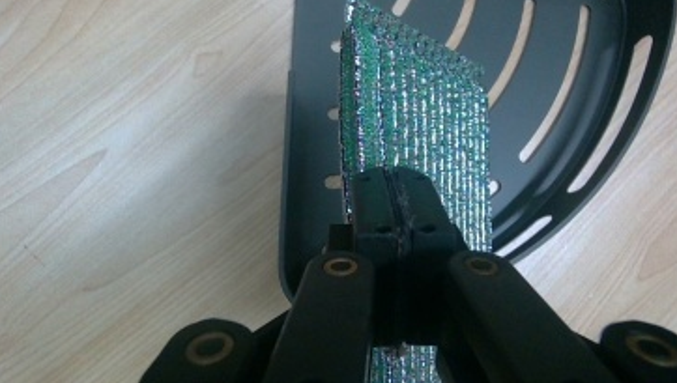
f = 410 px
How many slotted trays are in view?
There is one slotted tray.

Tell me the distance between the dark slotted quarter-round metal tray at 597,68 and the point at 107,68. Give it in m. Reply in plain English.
Estimated: 0.302 meters.

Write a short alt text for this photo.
A black robot gripper holds a shiny, glittery sponge-like item over a dark slotted tray on a wooden surface.

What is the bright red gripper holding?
The gripper is black, not red; it holds a glittery green and silver item.

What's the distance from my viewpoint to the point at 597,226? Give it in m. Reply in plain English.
About 0.257 meters from the camera.

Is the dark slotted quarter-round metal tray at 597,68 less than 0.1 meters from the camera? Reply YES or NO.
NO

